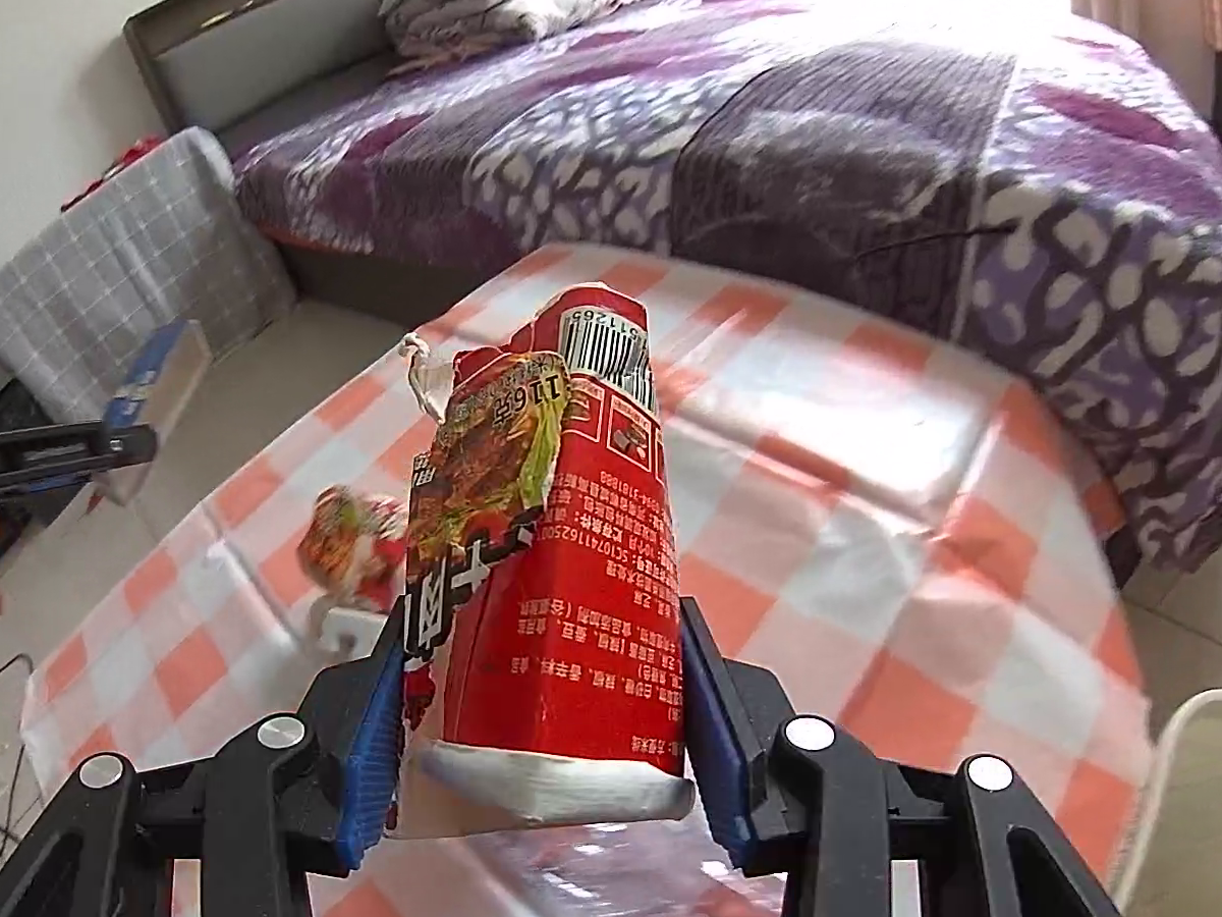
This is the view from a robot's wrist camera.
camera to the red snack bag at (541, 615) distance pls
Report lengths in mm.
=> 89 mm
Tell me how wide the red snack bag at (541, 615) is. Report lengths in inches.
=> 1.8 in
